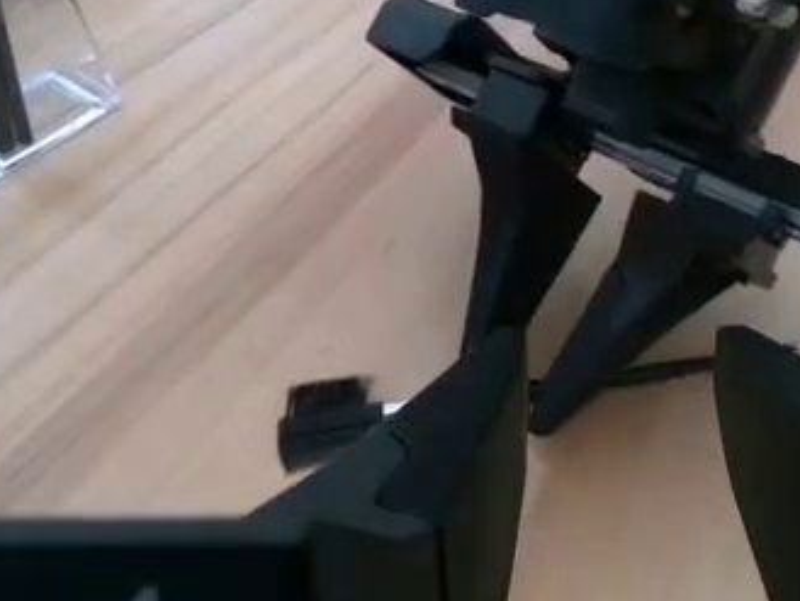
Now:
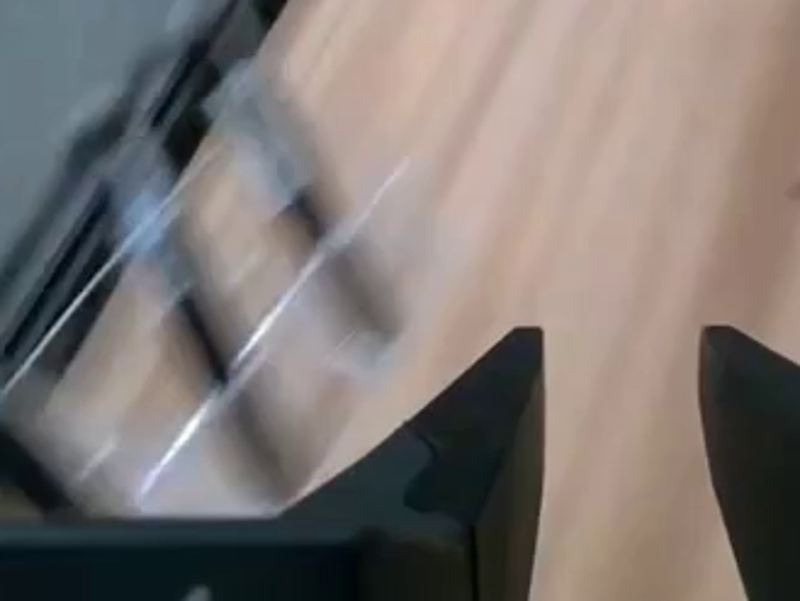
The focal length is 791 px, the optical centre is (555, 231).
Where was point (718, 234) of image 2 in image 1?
[355, 126]
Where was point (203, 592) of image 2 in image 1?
on the gripper
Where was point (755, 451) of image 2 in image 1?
on the gripper
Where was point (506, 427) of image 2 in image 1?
on the gripper
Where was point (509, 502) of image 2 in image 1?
on the gripper
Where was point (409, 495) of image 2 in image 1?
on the gripper
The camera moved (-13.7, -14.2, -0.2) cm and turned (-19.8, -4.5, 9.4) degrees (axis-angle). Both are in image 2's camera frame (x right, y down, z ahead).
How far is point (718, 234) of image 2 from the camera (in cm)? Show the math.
Match in image 1: (355, 126)
Lens distortion: small
With the camera's turn undone = (355, 126) rotated by (19.8, 4.5, -9.4) degrees = (363, -138)
Parallax in y = -138 - 234 = -372 px
Pixels from centre = -138 - 231 = -369 px
Depth = (focal length * move down - pixels from centre * move ahead) / parallax = (791 * (-14.2) - (-369) * (-0.2)) / (-372) = (-11232.2 - 73.8) / (-372) = -11306 / (-372) = 30.4 cm
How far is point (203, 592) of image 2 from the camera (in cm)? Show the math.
Match in image 1: it moves with the camera, so can't triangulate
Depth by eye: about 3.5 cm
